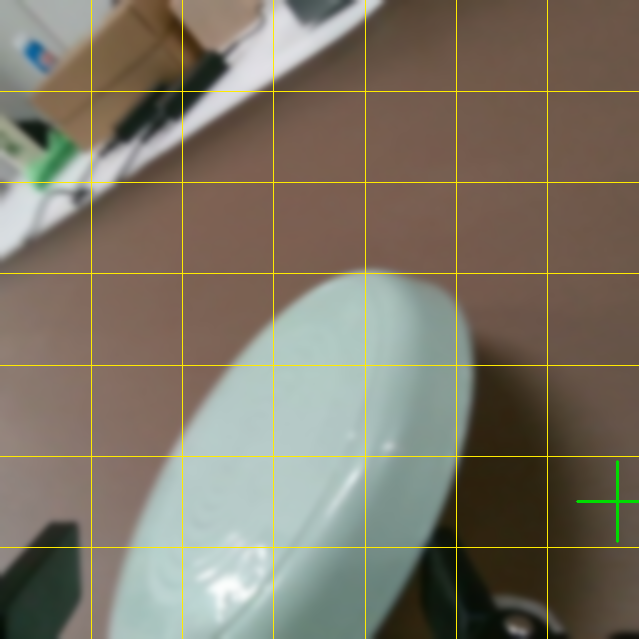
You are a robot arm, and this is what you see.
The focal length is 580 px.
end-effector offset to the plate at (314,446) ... right by 1.8 centimeters / up by 2.7 centimeters / back by 0.1 centimeters
